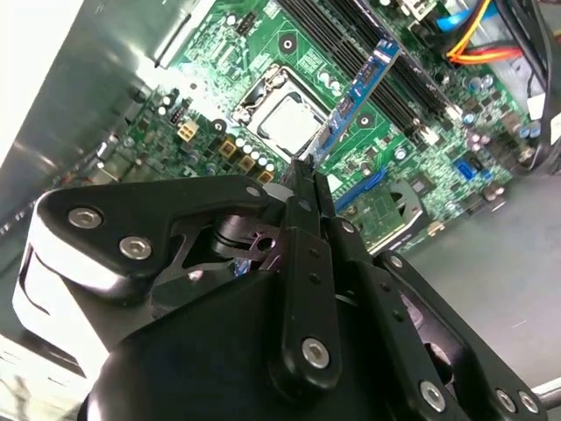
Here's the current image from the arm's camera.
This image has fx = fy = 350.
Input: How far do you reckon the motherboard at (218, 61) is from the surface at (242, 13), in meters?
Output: around 0.034 m
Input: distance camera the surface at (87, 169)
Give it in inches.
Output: around 9.8 in
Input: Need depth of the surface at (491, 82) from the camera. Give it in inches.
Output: around 9.1 in
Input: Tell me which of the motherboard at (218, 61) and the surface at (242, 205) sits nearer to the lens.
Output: the surface at (242, 205)
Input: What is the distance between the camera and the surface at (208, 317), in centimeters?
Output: around 7.0 cm
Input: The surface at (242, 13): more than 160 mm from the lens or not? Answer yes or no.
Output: yes
